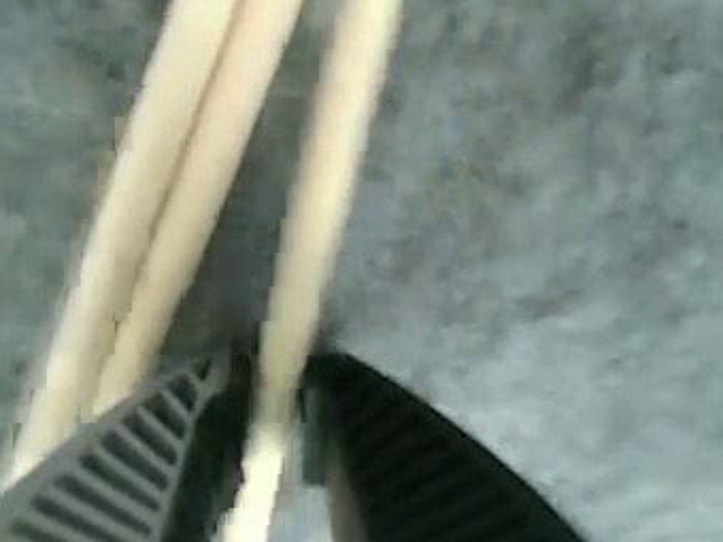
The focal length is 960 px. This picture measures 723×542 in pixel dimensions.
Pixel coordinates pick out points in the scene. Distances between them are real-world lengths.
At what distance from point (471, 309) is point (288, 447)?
0.031 m

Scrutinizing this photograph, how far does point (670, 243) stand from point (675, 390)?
2.5 centimetres

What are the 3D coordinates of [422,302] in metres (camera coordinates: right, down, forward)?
(0.008, 0.004, 0.130)

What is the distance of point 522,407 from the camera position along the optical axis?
0.141 metres

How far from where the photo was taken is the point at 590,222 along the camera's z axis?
0.128 meters

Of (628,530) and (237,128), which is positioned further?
(628,530)

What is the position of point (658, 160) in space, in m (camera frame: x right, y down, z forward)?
(0.039, -0.014, 0.125)

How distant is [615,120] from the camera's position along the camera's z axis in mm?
121

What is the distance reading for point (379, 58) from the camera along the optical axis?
0.111m

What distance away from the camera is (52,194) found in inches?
4.58

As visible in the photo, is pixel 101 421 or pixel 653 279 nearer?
pixel 101 421

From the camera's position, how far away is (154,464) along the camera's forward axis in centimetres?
9.8

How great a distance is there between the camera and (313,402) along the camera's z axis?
118mm

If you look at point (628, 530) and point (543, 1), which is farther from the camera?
point (628, 530)

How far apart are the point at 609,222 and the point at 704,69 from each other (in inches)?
0.90

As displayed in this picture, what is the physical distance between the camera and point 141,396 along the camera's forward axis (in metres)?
0.105

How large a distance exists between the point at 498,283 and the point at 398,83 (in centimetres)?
3.2

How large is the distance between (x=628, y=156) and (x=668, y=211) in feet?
0.035

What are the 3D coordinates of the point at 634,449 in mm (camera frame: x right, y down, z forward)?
(41, 27, 148)

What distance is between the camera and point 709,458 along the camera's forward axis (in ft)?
0.495

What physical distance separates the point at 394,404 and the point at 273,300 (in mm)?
23
